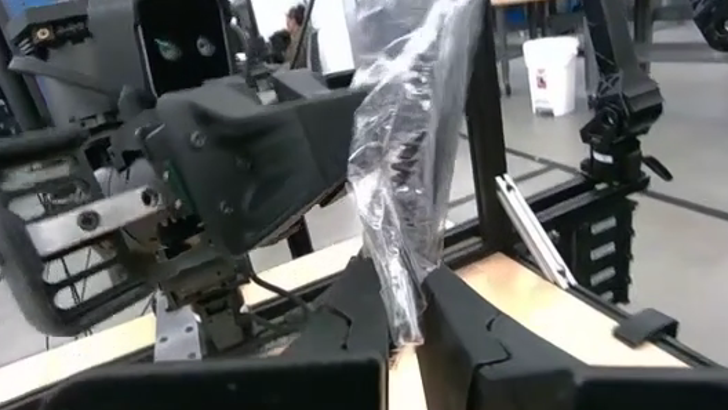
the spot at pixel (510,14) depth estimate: 4366 mm.
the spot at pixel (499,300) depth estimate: 511 mm.
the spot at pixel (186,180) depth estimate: 151 mm.
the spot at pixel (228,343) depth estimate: 490 mm.
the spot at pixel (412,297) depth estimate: 86 mm.
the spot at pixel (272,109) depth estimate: 151 mm.
